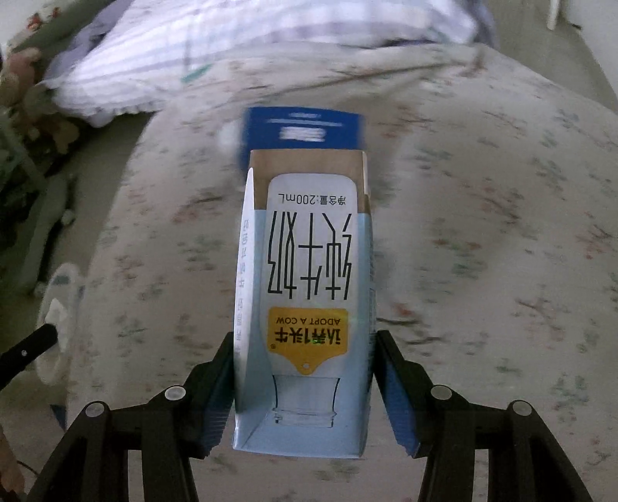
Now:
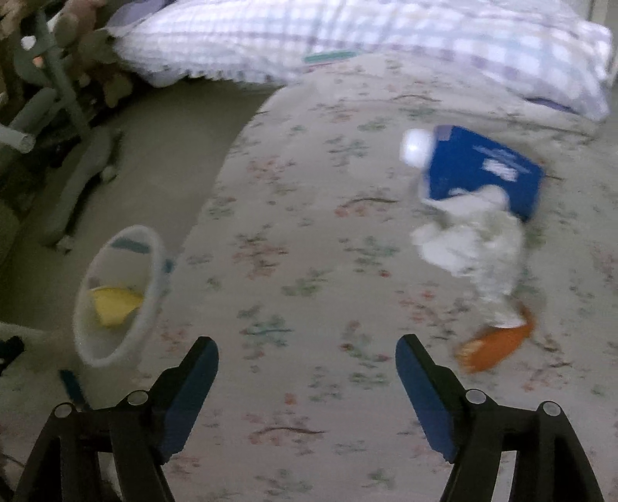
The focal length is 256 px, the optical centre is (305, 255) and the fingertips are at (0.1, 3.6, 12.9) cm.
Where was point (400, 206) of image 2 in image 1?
[225, 200]
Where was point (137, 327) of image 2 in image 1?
[65, 345]
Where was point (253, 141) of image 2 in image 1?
[135, 171]
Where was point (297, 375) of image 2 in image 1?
[150, 366]
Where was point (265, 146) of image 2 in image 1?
[141, 174]
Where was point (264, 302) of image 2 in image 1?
[129, 309]
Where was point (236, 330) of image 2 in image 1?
[114, 334]
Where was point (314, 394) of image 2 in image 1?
[162, 382]
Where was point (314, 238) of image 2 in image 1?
[161, 247]
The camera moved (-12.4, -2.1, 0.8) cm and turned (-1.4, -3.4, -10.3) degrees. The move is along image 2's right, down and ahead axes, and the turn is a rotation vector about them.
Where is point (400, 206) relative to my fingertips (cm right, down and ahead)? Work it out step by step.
Match in image 1: (225, 200)
Lens distortion: small
Without the rotation = (225, 200) rotated by (1.4, 3.4, 10.3) degrees = (252, 182)
Disparity in x = 252 - 400 = -148 px
Pixels from centre = 252 - 305 = -53 px
Depth = (focal length · move right - pixels from centre · move ahead) / disparity = (256 · (-12.4) - (-53) · 0.8) / (-148) = (-3174.4 - (-42.4)) / (-148) = -3132 / (-148) = 21.2 cm
Right of the camera ≈ 8.3 cm
Down from the camera ≈ -4.3 cm
From the fingertips = (right, down, depth) - fingertips = (8.3, -4.3, 21.2) - (0.1, 3.6, 12.9) = (8.2, -7.9, 8.3) cm
Between the fingers? no
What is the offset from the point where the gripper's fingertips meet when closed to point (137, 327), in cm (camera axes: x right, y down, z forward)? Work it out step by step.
Match in image 1: (65, 345)
Lens distortion: too large to triangulate
Depth by eye ≈ 20.7 cm
Right of the camera ≈ -16.7 cm
Down from the camera ≈ 7.1 cm
From the fingertips = (right, down, depth) - fingertips = (-16.7, 7.1, 20.7) - (0.1, 3.6, 12.9) = (-16.8, 3.5, 7.8) cm
Between the fingers? no
